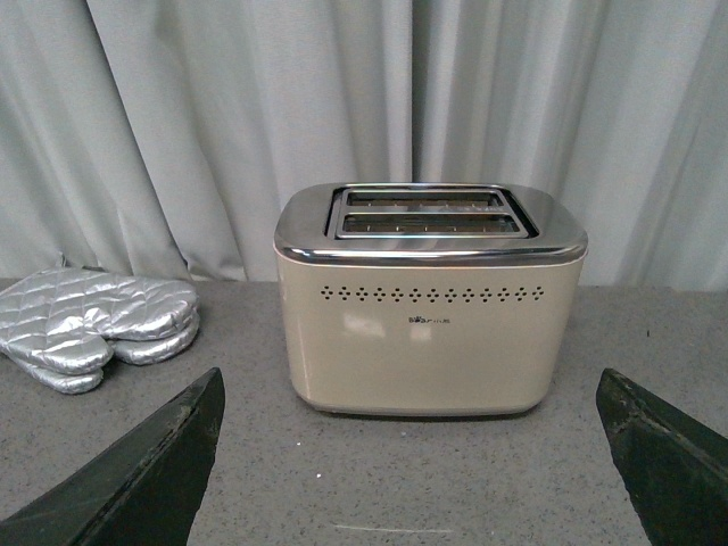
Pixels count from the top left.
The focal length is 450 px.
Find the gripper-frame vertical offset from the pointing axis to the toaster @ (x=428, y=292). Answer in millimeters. down: 109
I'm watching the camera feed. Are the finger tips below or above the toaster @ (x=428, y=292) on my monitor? below
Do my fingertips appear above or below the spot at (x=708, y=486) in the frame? above
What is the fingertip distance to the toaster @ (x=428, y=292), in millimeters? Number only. 242
